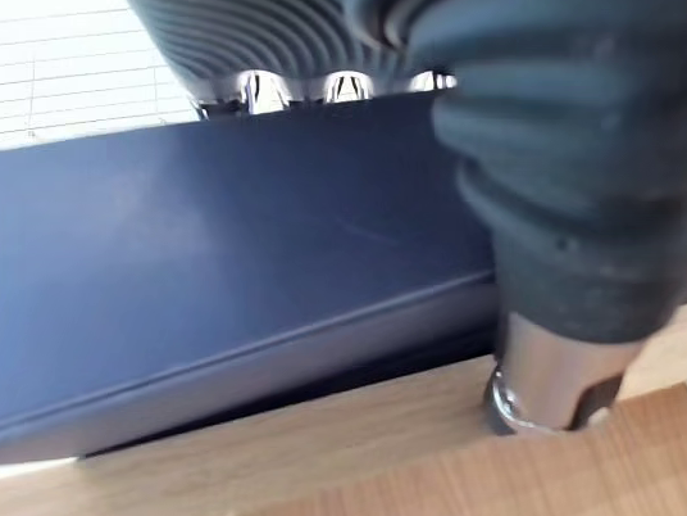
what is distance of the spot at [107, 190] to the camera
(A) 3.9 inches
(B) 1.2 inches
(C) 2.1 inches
(A) 3.9 inches
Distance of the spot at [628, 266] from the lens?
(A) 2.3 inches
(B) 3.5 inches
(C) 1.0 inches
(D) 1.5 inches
(A) 2.3 inches
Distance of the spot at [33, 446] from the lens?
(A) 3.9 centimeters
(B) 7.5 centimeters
(B) 7.5 centimeters
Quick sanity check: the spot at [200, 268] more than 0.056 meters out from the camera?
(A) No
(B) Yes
(B) Yes
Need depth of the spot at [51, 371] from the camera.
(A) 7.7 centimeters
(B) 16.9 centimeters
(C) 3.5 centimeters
(A) 7.7 centimeters
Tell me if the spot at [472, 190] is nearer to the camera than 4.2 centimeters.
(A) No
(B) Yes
(A) No
